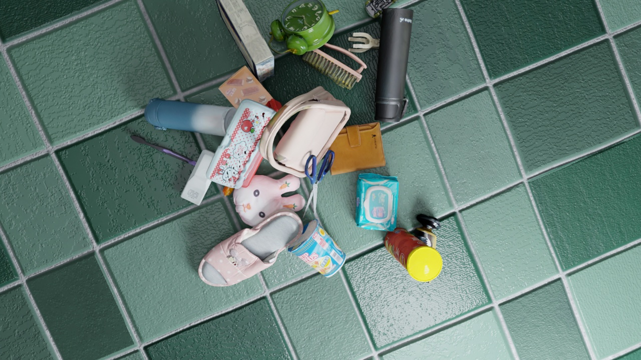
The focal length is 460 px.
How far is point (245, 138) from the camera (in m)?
0.917
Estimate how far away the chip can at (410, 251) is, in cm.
99.6
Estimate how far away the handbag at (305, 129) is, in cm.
95.0
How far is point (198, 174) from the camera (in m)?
1.041
